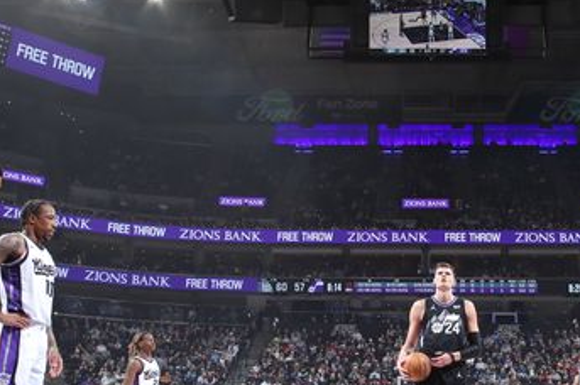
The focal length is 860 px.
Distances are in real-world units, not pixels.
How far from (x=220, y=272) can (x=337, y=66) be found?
1129 centimetres

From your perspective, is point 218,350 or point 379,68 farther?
point 218,350

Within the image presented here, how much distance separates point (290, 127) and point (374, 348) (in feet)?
32.3

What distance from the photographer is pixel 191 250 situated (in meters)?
34.0

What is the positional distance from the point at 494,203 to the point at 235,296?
1074 centimetres

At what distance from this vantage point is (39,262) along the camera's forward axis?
643 centimetres

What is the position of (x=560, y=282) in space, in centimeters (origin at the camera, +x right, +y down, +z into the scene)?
(985, 329, 3025)

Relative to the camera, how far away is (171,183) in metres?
34.9

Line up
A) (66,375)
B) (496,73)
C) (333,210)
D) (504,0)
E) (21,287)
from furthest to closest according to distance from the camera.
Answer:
(333,210)
(66,375)
(496,73)
(504,0)
(21,287)

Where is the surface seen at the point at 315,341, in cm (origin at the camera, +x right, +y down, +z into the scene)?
(93, 530, 3047)

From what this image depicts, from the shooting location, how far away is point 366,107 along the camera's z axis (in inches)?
1261

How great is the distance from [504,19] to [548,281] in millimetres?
16140

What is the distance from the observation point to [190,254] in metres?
34.1

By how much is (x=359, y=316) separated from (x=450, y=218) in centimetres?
531

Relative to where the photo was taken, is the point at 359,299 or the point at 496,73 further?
the point at 359,299

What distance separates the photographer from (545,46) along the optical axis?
1684 cm

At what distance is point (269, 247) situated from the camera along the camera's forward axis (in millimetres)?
32312

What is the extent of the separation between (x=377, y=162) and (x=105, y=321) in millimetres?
12343

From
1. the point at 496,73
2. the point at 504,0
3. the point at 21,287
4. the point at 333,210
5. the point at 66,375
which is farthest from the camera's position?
the point at 333,210

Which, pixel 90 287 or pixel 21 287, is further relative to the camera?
pixel 90 287

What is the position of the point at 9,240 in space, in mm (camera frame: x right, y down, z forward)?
(-1911, 341, 6295)

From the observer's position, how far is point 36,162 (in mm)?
33279

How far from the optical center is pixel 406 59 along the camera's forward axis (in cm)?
1558
